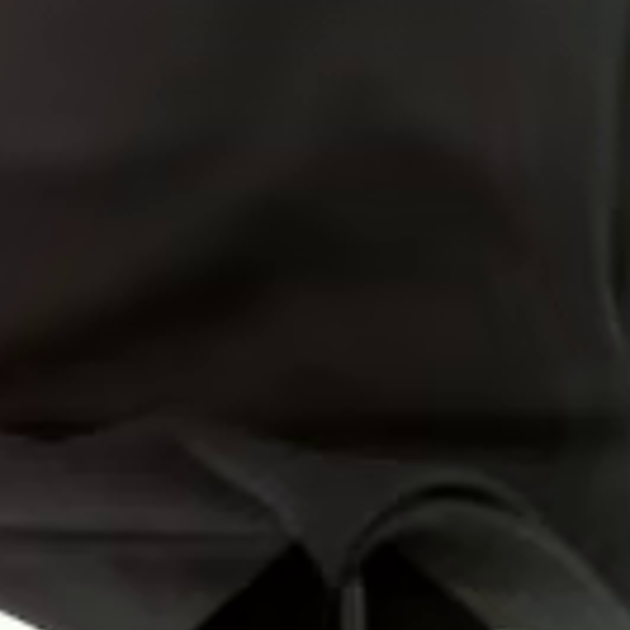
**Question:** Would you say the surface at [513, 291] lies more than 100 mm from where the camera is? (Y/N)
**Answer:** Y

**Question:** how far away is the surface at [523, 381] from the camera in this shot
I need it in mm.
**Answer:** It's roughly 225 mm from the lens.

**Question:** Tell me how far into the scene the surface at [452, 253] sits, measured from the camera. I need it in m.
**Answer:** The depth is 0.221 m.

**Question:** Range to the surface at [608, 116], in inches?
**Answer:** Its depth is about 7.9 in.

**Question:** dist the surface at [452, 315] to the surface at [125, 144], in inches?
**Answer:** Roughly 3.2 in.

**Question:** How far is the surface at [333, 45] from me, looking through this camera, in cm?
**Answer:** 21.5 cm, roughly.

